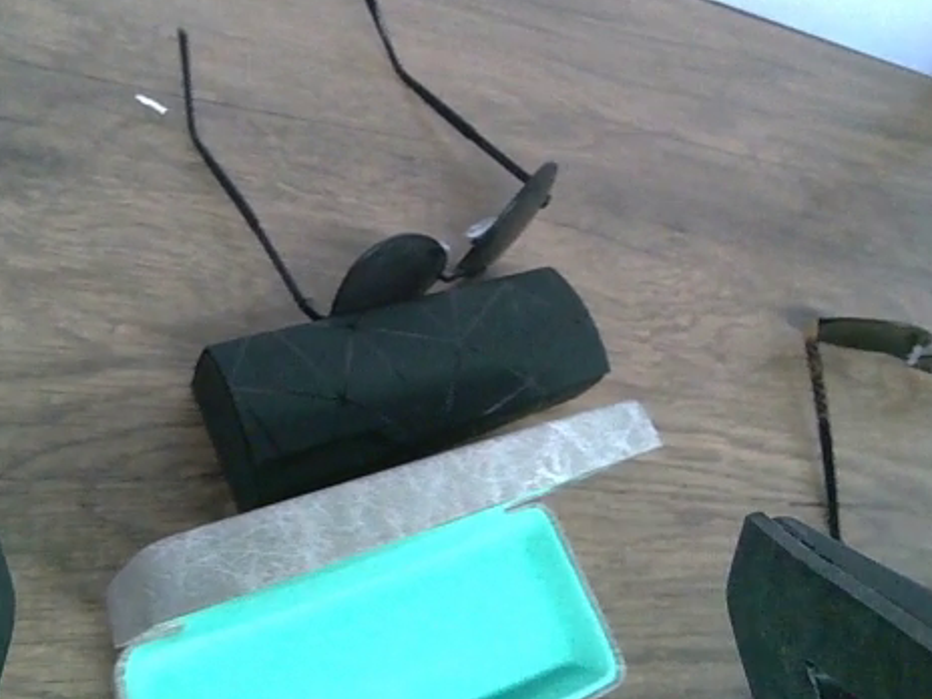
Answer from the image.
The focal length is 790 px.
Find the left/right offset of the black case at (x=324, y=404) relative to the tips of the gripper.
Roughly 0.6 inches to the left for the black case at (x=324, y=404).
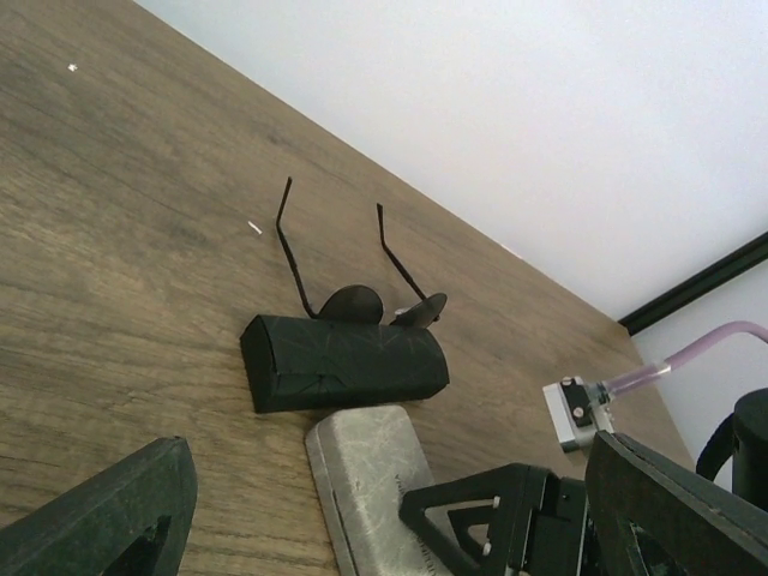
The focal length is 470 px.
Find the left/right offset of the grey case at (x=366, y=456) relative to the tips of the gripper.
Roughly 0.5 inches to the left for the grey case at (x=366, y=456).
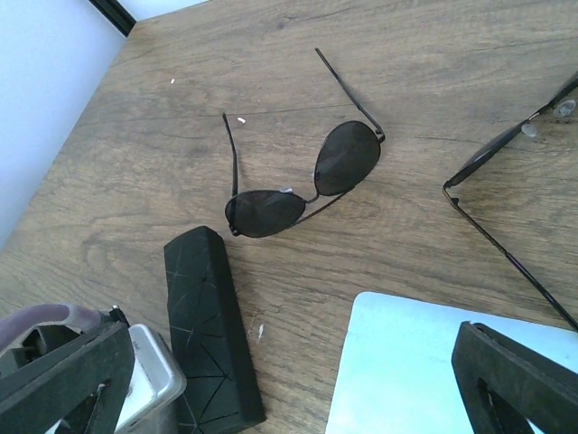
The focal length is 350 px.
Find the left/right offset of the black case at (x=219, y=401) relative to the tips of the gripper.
Roughly 1.9 inches to the left for the black case at (x=219, y=401).
